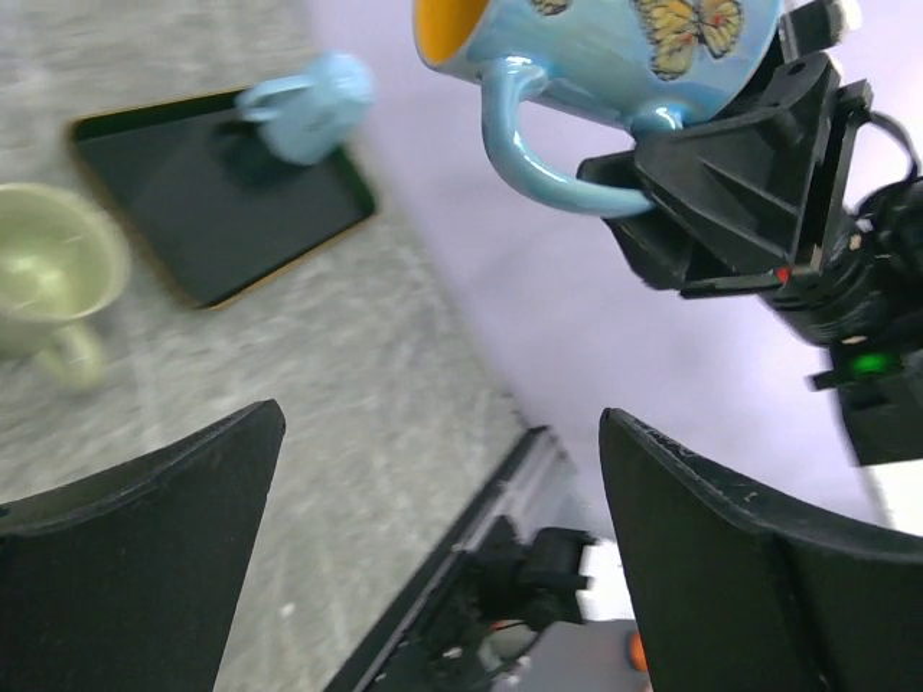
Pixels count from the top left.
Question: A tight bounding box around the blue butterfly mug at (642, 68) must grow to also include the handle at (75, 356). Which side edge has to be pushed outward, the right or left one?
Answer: Left.

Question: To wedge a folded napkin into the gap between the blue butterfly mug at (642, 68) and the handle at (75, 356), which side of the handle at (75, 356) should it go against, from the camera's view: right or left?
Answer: Right.

